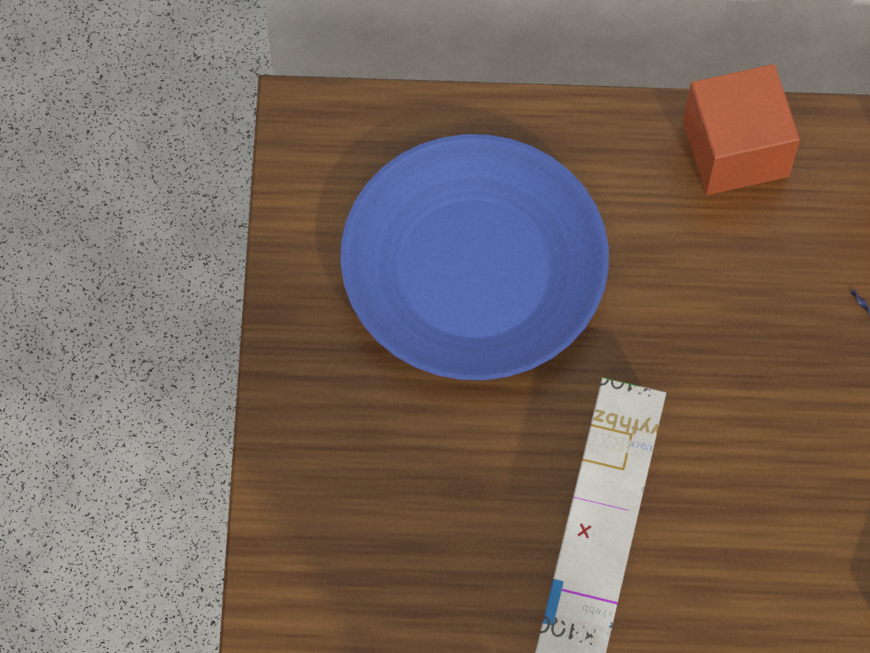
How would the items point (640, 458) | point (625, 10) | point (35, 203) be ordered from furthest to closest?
point (35, 203), point (625, 10), point (640, 458)

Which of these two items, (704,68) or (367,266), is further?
(704,68)

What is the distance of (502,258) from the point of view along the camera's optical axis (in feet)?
5.208

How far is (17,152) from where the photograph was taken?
2491 mm

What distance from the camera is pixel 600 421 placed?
59.13 inches

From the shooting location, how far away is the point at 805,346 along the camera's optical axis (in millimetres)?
1570

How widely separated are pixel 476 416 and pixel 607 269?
120 mm

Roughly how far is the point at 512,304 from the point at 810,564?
0.779 feet

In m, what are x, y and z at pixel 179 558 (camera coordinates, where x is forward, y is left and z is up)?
(2.338, 0.231, -0.209)

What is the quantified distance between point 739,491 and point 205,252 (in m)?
1.014

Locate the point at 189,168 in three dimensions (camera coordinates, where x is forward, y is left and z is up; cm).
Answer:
(248.5, 23.6, 15.1)

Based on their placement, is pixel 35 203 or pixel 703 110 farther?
pixel 35 203

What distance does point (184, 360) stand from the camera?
2.411m

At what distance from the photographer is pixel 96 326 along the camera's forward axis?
2423 millimetres

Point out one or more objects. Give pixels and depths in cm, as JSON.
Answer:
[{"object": "plate", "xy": [474, 257], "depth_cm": 158.8}]

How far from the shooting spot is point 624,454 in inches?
58.83

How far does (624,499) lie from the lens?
4.869 ft

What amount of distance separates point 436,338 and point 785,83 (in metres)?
0.441
